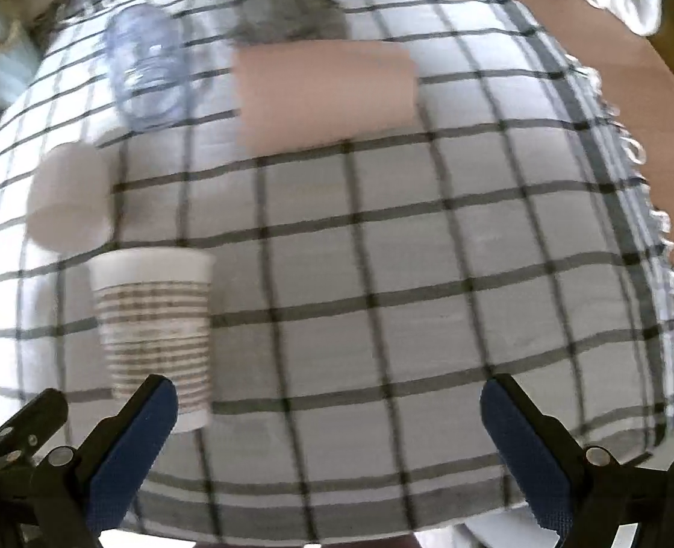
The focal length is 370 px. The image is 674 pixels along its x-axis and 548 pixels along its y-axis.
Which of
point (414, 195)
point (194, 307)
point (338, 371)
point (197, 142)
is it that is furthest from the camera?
point (197, 142)

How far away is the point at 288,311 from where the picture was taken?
0.219 m

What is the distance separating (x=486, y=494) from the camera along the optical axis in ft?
0.595

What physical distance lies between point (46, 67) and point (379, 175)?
1.534 feet

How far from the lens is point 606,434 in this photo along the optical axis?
18.1 centimetres

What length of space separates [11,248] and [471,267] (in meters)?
0.394

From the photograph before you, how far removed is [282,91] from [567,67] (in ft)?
0.830

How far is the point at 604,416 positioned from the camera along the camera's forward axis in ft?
0.604

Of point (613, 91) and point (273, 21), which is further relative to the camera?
point (613, 91)

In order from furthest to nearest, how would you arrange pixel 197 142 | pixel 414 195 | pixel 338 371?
1. pixel 197 142
2. pixel 414 195
3. pixel 338 371

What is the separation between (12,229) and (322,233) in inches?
12.14

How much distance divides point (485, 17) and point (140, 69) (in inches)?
12.07

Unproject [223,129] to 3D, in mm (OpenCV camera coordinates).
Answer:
(-86, -109, 257)

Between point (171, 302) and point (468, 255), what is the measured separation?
172 millimetres

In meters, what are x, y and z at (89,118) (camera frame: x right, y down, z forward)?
(-0.240, -0.151, 0.279)

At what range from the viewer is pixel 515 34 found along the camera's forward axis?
263 mm

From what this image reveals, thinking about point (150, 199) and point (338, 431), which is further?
point (150, 199)

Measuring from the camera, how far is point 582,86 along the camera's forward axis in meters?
0.236

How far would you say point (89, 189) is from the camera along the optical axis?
203mm

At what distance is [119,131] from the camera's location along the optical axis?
268 mm

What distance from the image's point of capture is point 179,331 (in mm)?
176

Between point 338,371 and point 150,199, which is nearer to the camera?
point 338,371

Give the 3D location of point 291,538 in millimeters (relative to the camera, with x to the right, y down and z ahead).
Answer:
(-27, 161, 184)
